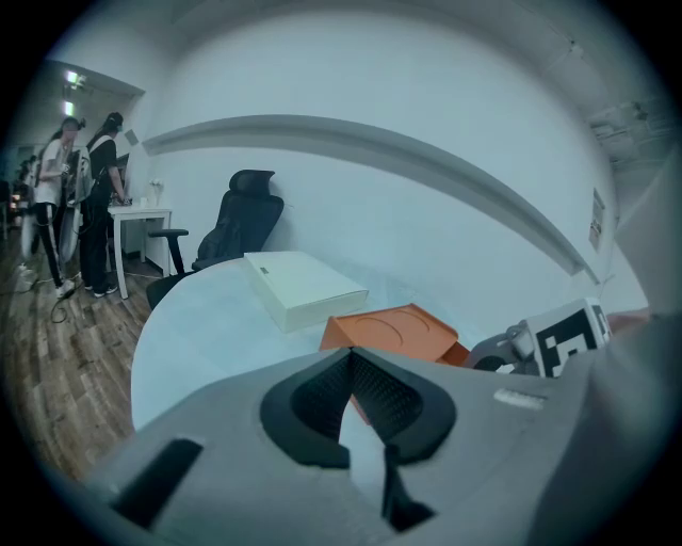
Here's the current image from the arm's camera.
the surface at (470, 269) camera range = 88.9 cm.
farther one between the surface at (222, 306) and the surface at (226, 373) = The surface at (222, 306).
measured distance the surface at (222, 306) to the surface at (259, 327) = 10.2 cm.
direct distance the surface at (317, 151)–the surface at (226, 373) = 108.4 cm.
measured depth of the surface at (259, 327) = 27.0 cm.
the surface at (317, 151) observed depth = 83.2 cm.
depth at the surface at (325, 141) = 81.1 cm.
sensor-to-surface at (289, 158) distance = 85.3 cm.
